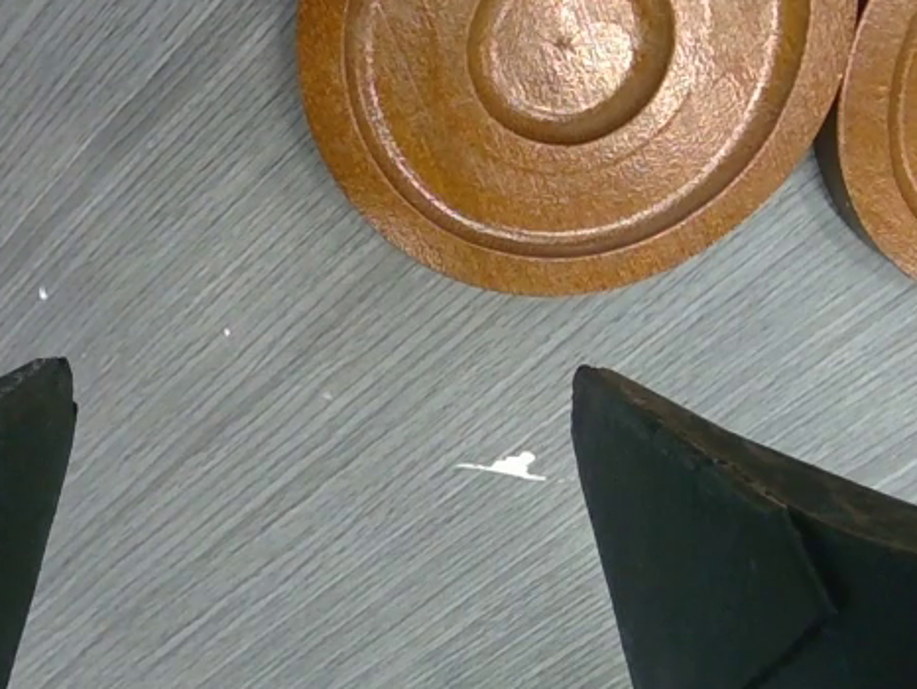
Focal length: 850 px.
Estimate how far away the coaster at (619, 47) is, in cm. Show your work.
Physical span: about 10.9 cm
Edge pixels: (300, 47), (847, 47)
Apparent span = 847 - 300 = 547 px
Depth = focal length * physical span / apparent span = 850 * 10.9 / 547 = 16.9 cm
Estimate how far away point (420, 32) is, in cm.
17.2
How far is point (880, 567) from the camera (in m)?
0.066
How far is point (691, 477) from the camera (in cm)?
9.9
